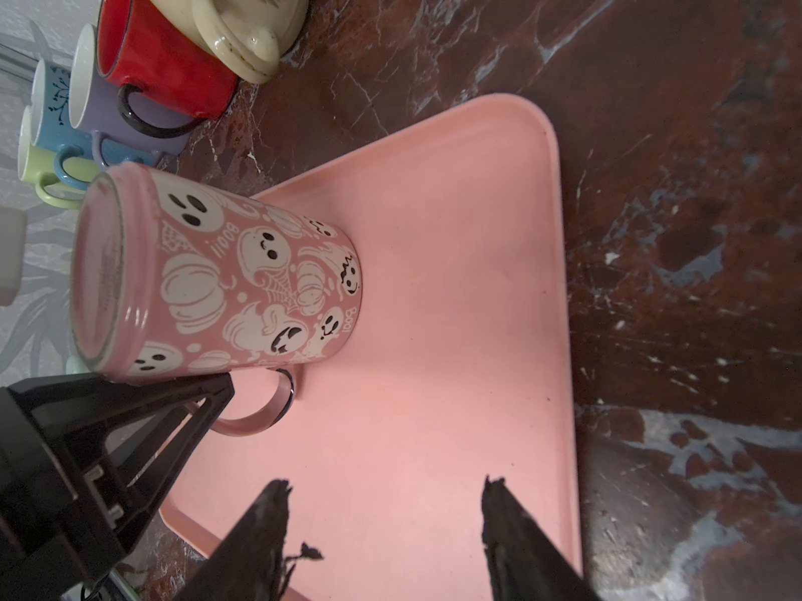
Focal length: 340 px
How far do I shift left or right to line up with the pink tray @ (436, 249)? No need to be exact.
Right: 1 inch.
Which way to the pink mug @ (246, 281) from the tool tip, left or right?
Left.
The pink mug @ (246, 281) - up or down from the tool axis in the wrist image?
Up.
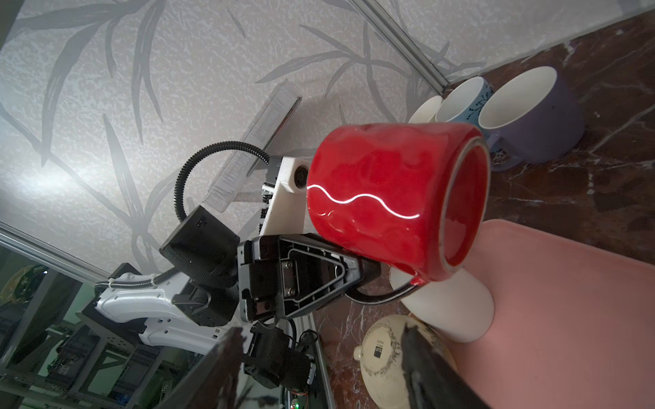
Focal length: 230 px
How far do I shift left or right to line up with the upside-down white cup @ (454, 307)? No need to be exact.
Right: 6 inches.
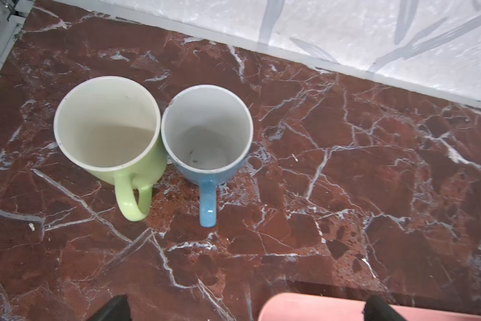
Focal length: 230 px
How far do I shift left or right to line up with the green mug @ (107, 129)? No need to be exact.
Left: 6 inches.
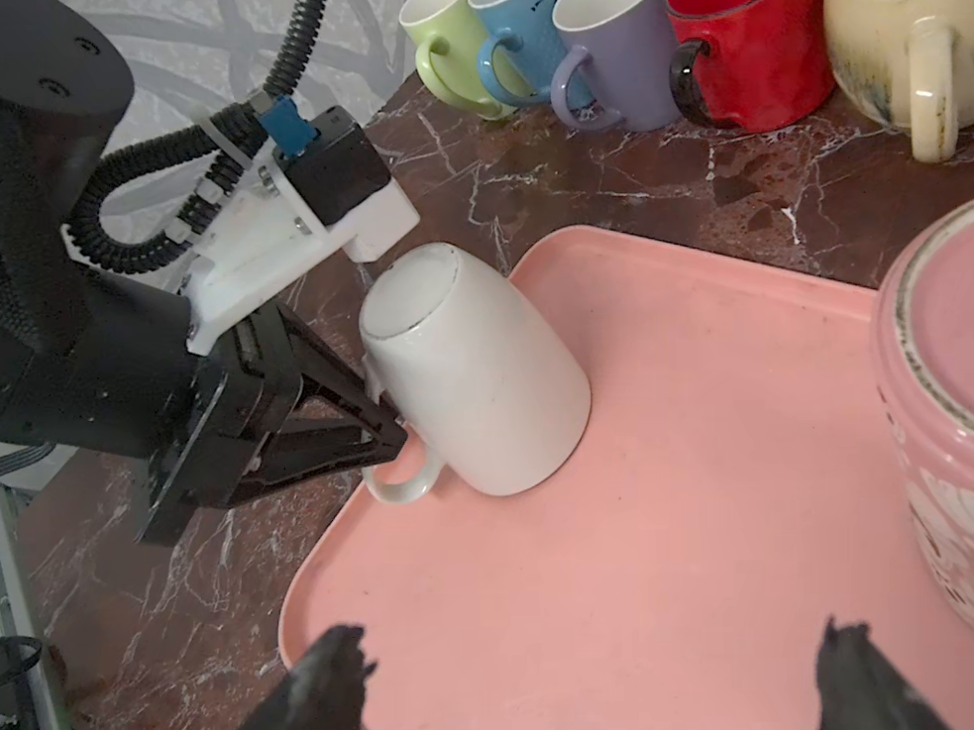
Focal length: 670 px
How far do I shift left or right to line up with the white mug @ (479, 387)? No need to be exact.
Left: 2 inches.
